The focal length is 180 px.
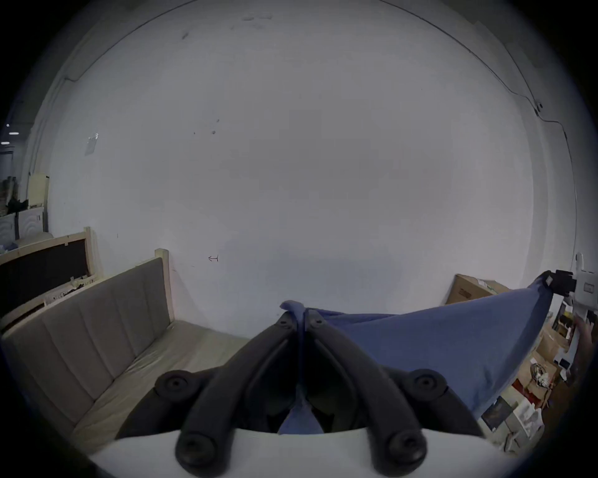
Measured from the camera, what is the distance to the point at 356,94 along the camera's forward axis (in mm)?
581

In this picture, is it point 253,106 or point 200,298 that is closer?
point 253,106

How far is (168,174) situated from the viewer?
63.6cm

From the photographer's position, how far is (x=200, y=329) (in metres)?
0.742

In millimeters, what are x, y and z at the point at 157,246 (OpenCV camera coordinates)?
(-702, 33, 693)

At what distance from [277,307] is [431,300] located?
0.820 m

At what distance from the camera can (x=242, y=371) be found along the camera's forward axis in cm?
5.3

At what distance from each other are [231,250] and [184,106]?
2.476 feet

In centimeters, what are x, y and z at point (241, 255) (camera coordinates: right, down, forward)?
(-24.0, 6.7, 70.4)

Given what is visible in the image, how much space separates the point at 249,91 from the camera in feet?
1.885

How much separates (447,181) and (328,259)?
2.351ft

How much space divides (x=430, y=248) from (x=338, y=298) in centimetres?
50.9

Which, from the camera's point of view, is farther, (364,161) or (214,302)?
(214,302)

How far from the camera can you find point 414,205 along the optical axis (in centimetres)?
66.9

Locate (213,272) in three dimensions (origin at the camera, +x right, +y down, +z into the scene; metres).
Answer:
(-0.380, 0.143, 0.717)

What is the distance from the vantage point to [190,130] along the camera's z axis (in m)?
0.602

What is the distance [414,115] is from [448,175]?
0.339 m

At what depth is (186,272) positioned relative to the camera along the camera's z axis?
2.356 ft

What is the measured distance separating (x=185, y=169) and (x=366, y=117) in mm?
817

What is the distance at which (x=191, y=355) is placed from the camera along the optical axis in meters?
0.559
